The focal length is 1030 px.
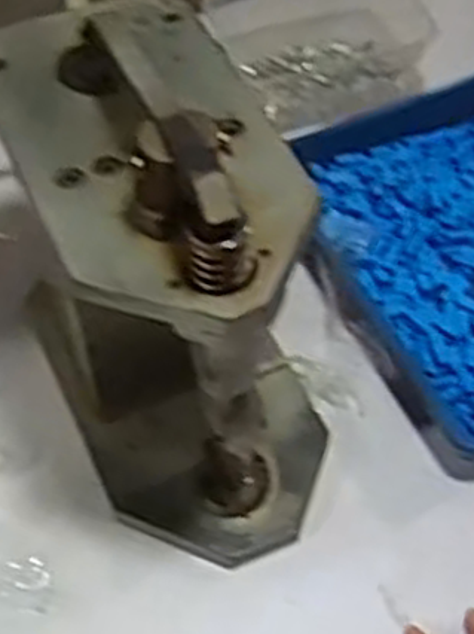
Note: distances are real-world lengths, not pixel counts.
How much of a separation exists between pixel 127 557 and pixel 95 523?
0.031m

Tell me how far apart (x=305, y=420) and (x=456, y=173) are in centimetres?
27.4

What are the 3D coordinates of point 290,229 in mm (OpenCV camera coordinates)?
(27, -42, 520)

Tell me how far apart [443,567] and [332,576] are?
72mm

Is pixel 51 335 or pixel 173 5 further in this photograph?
pixel 51 335

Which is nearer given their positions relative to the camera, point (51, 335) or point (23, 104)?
point (23, 104)

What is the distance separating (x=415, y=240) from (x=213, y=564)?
1.000ft

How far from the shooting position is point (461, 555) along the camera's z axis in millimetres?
641

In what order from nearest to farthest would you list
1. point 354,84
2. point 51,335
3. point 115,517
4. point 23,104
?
point 23,104 → point 115,517 → point 51,335 → point 354,84

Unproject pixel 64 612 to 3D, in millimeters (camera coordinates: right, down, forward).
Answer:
(-106, 181, 623)

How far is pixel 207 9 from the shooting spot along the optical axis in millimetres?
956

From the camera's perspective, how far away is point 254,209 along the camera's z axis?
0.518 m

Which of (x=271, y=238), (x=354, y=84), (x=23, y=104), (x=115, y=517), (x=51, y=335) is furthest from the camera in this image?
(x=354, y=84)

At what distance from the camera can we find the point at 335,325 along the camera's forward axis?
74.7 cm

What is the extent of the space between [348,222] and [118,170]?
0.937 feet

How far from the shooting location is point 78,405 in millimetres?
702

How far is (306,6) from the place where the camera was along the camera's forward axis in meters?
0.972

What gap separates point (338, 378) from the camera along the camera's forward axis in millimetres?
721

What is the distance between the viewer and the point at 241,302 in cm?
49.3

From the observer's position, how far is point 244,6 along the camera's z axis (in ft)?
3.169

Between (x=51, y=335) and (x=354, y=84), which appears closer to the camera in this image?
(x=51, y=335)

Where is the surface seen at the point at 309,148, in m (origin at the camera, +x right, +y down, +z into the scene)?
(0.060, -0.135, 0.855)

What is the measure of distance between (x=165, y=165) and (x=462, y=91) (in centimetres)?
45.8
